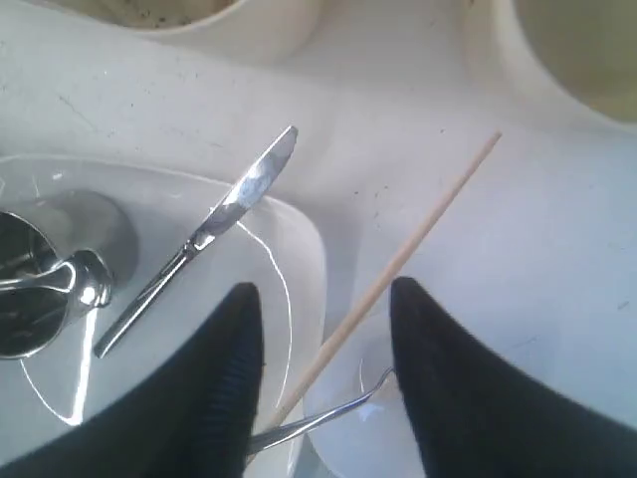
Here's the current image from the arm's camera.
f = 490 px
Question: Let me know the depth of pixel column 296, row 298. Use cm.
Answer: About 31.6 cm

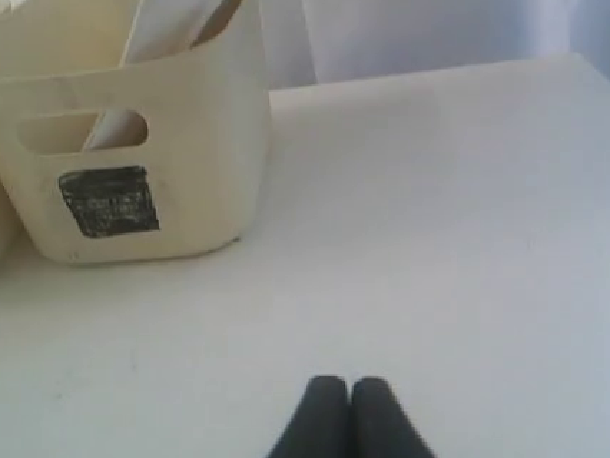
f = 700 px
Question: Let me know the depth of pixel column 464, row 172. Use cm.
Answer: About 54.7 cm

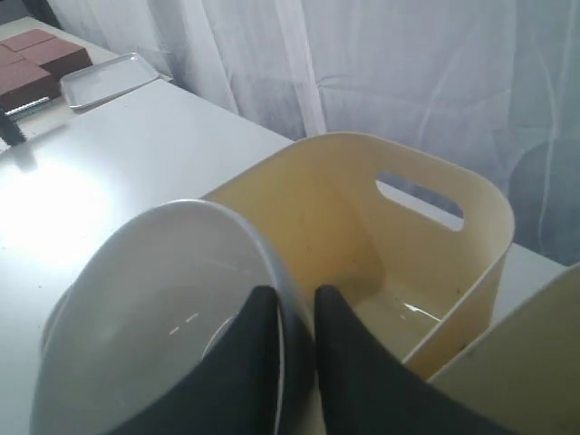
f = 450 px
Question: Let me know the depth of pixel column 527, row 333. Use cm.
Answer: About 18.2 cm

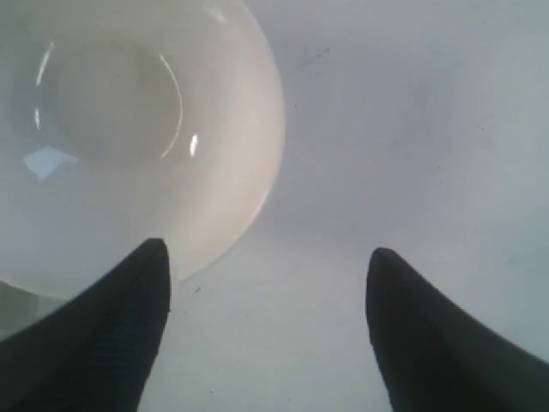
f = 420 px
Question: Let me know the depth of pixel column 481, row 66. Use cm.
Answer: About 22.0 cm

